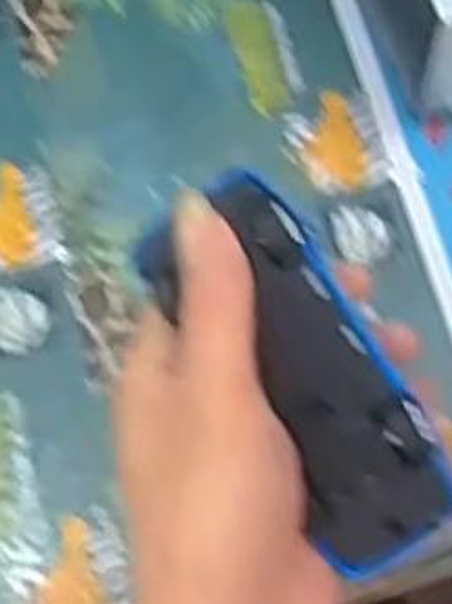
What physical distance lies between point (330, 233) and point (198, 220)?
0.13m

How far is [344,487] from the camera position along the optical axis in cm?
36.1

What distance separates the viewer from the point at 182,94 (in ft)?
1.58

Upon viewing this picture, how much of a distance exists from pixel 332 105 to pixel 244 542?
0.22 meters

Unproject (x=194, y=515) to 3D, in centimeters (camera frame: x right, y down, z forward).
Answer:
(-0.8, 5.8, 32.3)

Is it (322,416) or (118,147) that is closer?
(322,416)

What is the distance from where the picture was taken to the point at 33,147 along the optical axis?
1.550 feet

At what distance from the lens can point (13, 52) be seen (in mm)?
486

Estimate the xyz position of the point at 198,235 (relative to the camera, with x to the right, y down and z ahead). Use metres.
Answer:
(-0.008, -0.020, 0.337)

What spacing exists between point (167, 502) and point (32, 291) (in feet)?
0.50

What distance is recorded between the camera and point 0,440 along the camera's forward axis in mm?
431

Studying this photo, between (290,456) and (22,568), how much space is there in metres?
0.13

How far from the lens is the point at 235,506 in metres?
0.33

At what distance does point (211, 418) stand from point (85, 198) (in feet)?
0.54

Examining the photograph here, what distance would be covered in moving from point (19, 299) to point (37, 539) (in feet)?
0.30

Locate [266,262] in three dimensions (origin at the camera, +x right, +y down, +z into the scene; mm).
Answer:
(13, -12, 351)

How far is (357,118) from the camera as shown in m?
0.47

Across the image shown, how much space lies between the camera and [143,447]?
339 millimetres

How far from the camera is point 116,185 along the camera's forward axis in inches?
18.39
